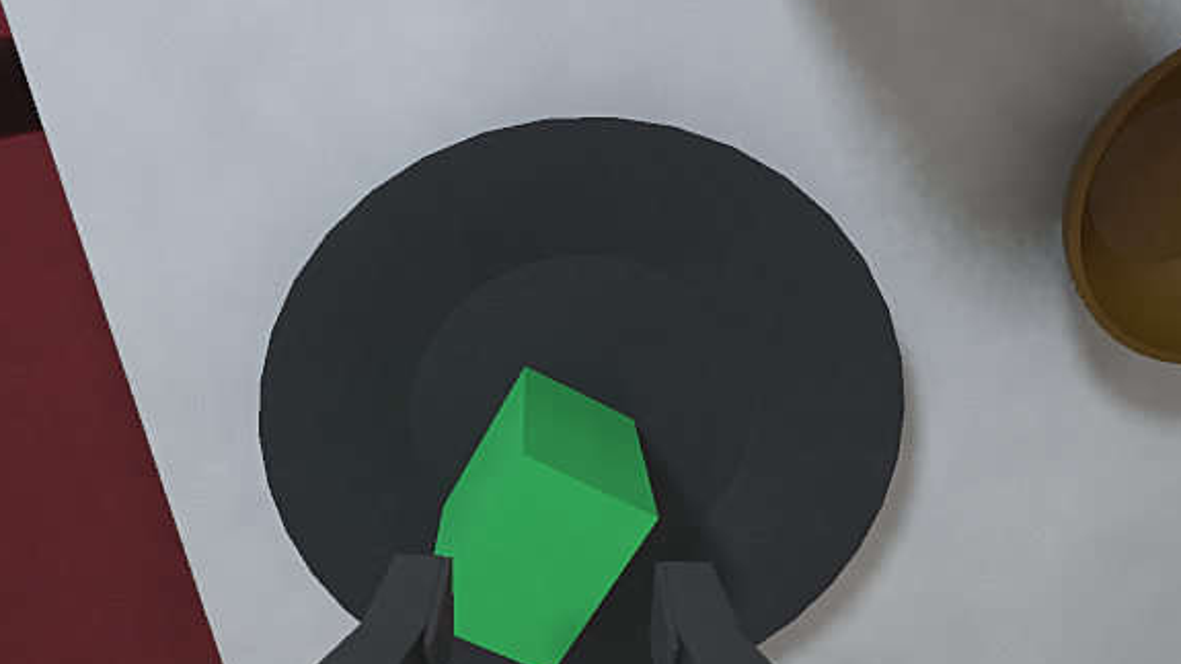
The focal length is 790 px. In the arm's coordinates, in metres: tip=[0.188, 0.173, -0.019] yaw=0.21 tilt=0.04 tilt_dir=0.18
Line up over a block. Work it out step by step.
Block: pixel (543, 521)
Going straight down, the gripper lands at: (549, 476)
Offset right in the picture ≈ -0.002 m
Offset up in the picture ≈ -0.014 m
Picture right, in the arm's axes = (cos(yaw), sin(yaw)) = (cos(0.21), sin(0.21)) = (0.978, 0.208)
Picture up, in the arm's axes = (-sin(yaw), cos(yaw)) = (-0.208, 0.978)
Move = offset right × picture right + offset up × picture up = -0.002 × (0.978, 0.208) + (-0.014) × (-0.208, 0.978) = (0.001, -0.014) m
New position = tip + move = (0.188, 0.173) + (0.001, -0.014) = (0.189, 0.159) m
Distance to move = √(0.001² + (-0.014)²) = 0.014 m
Lined up to begin with (within 0.02 m)? 0.014 < 0.02, so yes
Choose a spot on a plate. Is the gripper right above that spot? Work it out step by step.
Plate: pixel (615, 315)
Going straight down, the gripper lands at: (549, 476)
Offset right in the picture ≈ 0.021 m
Offset up in the picture ≈ 0.024 m
Picture right, in the arm's axes = (cos(yaw), sin(yaw)) = (cos(0.21), sin(0.21)) = (0.978, 0.208)
Picture up, in the arm's axes = (-sin(yaw), cos(yaw)) = (-0.208, 0.978)
Move = offset right × picture right + offset up × picture up = 0.021 × (0.978, 0.208) + 0.024 × (-0.208, 0.978) = (0.016, 0.028) m
New position = tip + move = (0.188, 0.173) + (0.016, 0.028) = (0.204, 0.201) m
Distance to move = √(0.016² + 0.028²) = 0.032 m
Lined up (within 0.02 m)? 0.032 ≥ 0.02, so no
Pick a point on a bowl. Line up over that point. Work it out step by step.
Bowl: pixel (1157, 210)
Going straight down, the gripper lands at: (549, 476)
Offset right in the picture ≈ 0.190 m
Offset up in the picture ≈ 0.063 m
Picture right, in the arm's axes = (cos(yaw), sin(yaw)) = (cos(0.21), sin(0.21)) = (0.978, 0.208)
Picture up, in the arm's axes = (-sin(yaw), cos(yaw)) = (-0.208, 0.978)
Move = offset right × picture right + offset up × picture up = 0.190 × (0.978, 0.208) + 0.063 × (-0.208, 0.978) = (0.173, 0.101) m
New position = tip + move = (0.188, 0.173) + (0.173, 0.101) = (0.361, 0.274) m
Distance to move = √(0.173² + 0.101²) = 0.200 m
Lined up to begin with (within 0.02 m)? 0.200 ≥ 0.02, so no
